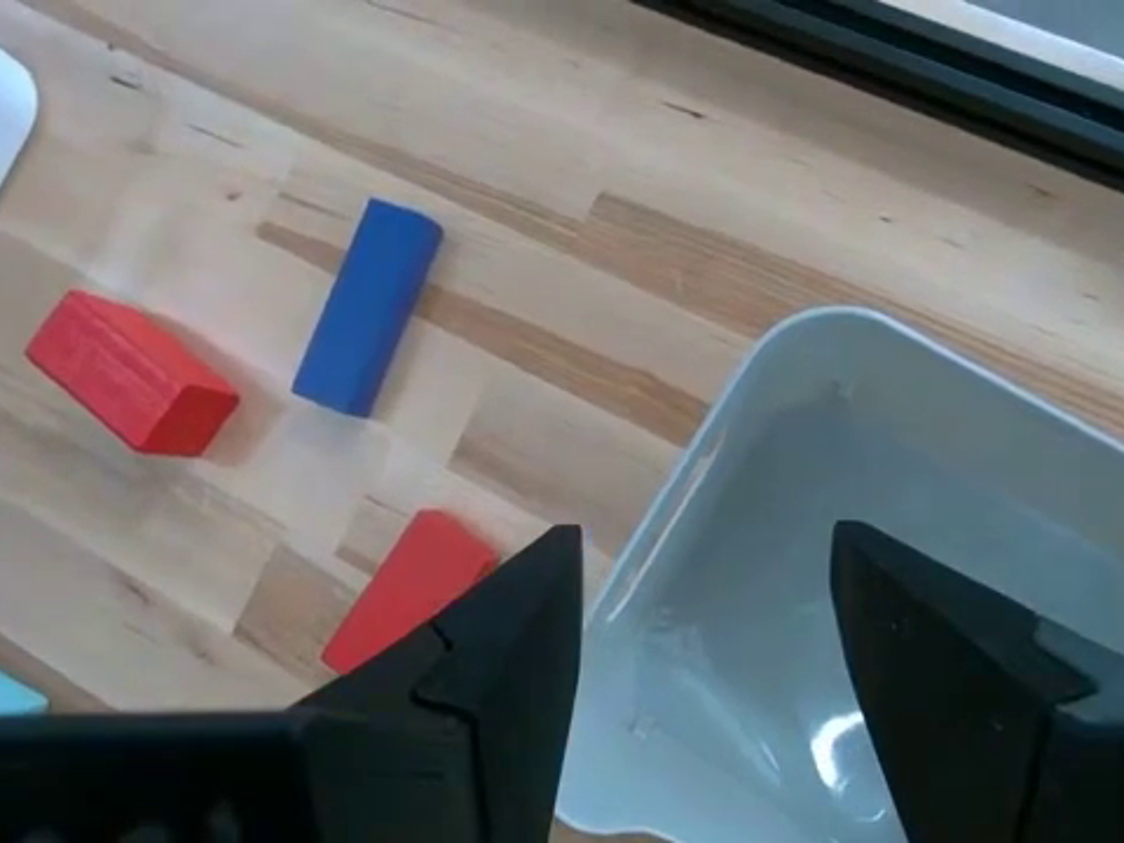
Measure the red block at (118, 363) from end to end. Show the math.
True size ≈ 6.7 cm
Endpoints: (55, 311), (210, 439)
Apparent size = √((210 - 55)² + (439 - 311)²) = 201 px
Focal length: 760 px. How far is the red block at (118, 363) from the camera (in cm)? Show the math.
Depth = focal length · true size / apparent size = 760 · 6.7 / 201 = 25.3 cm
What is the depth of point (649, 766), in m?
0.22
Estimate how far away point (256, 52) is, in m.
0.30
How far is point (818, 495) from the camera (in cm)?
25.3
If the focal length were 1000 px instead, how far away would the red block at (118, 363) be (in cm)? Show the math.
Depth = focal length · true size / apparent size = 1000 · 6.7 / 201 = 33.3 cm
